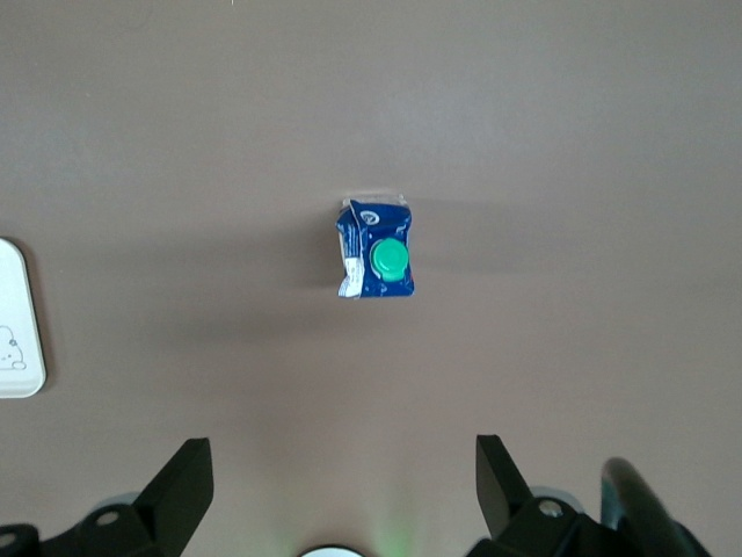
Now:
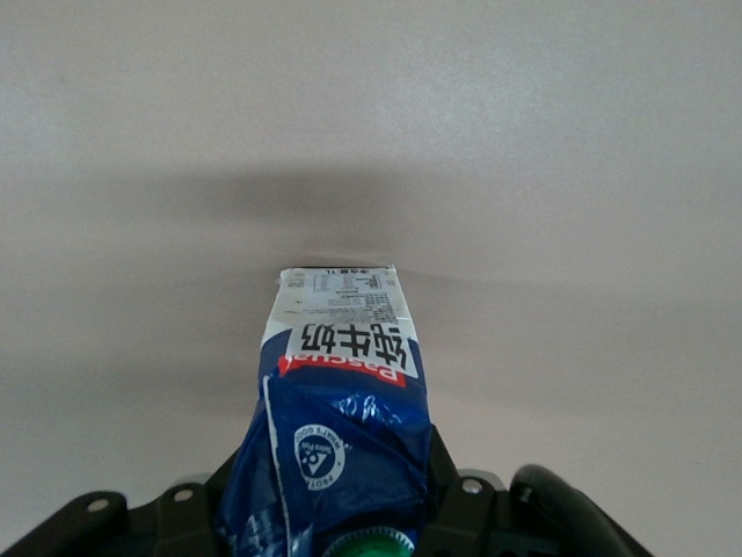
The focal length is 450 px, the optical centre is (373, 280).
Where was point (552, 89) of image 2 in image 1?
[465, 100]
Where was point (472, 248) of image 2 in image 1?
[433, 183]
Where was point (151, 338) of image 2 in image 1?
[262, 245]
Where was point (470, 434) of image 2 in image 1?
[441, 291]
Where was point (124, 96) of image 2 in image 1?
[252, 115]
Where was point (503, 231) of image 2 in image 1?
[448, 173]
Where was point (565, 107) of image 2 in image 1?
[472, 108]
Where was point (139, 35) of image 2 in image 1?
[261, 84]
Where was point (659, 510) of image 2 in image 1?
[553, 333]
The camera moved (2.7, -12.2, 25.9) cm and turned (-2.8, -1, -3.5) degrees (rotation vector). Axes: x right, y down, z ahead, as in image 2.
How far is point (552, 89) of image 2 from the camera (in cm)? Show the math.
Same point in image 1: (465, 100)
Lens distortion: small
Corrected for the turn = (465, 100) rotated by (2.8, 1, 3.5) degrees = (487, 80)
Disparity in x = 487 - 552 = -65 px
Pixels from centre = 487 - 373 = 114 px
Depth = (focal length * move right - pixels from centre * move ahead) / disparity = (450 * 2.7 - 114 * 25.9) / (-65) = (1215 - 2952.6) / (-65) = -1737.6 / (-65) = 26.7 cm
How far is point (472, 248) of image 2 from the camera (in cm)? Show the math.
Same point in image 1: (433, 183)
Lens distortion: small
Corrected for the turn = (433, 183) rotated by (2.8, 1, 3.5) degrees = (448, 164)
Disparity in y = 164 - 248 = -84 px
Pixels from centre = 164 - 280 = -116 px
Depth = (focal length * move down - pixels from centre * move ahead) / disparity = (450 * (-12.2) - (-116) * 25.9) / (-84) = (-5490 - (-3004.4)) / (-84) = -2485.6 / (-84) = 29.6 cm
